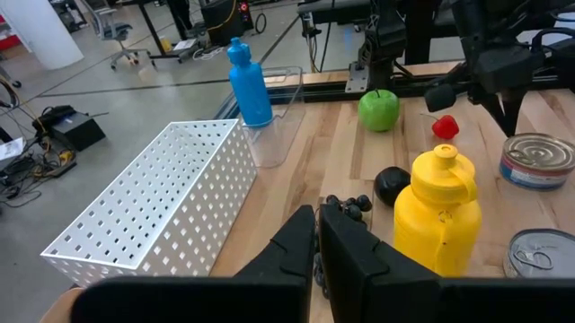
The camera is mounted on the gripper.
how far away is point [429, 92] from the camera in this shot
That's 0.428 m.

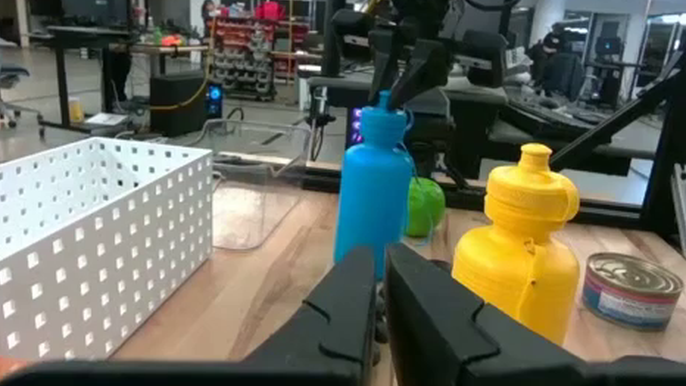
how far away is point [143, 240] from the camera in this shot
That's 0.389 m.

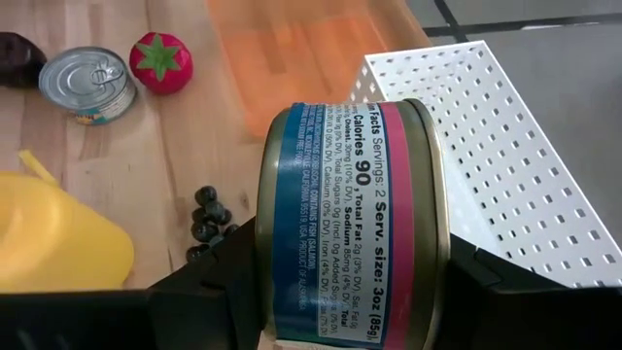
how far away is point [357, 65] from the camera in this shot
That's 0.450 m.

